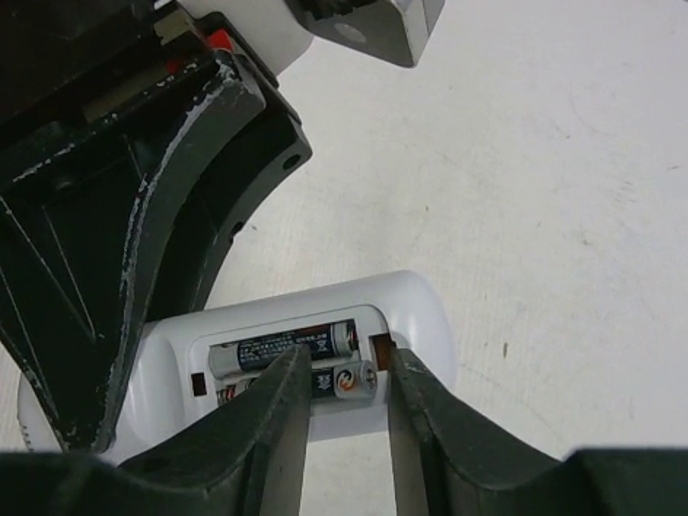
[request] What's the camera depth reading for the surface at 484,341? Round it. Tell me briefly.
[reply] Around 43 centimeters.
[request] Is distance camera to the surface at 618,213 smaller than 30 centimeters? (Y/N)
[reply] N
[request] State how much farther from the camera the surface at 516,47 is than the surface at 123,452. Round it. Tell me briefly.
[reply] That's about 34 centimeters.
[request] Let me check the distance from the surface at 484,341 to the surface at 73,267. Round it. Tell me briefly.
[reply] Around 33 centimeters, point to point.
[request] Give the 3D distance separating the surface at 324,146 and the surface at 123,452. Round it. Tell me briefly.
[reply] That's roughly 30 centimeters.
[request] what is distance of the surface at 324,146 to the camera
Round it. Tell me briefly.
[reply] 43 centimeters or so.
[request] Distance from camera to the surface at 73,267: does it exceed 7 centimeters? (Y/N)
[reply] Y
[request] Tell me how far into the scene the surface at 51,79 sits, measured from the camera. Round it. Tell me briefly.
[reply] The camera is 16 centimeters from the surface at 51,79.
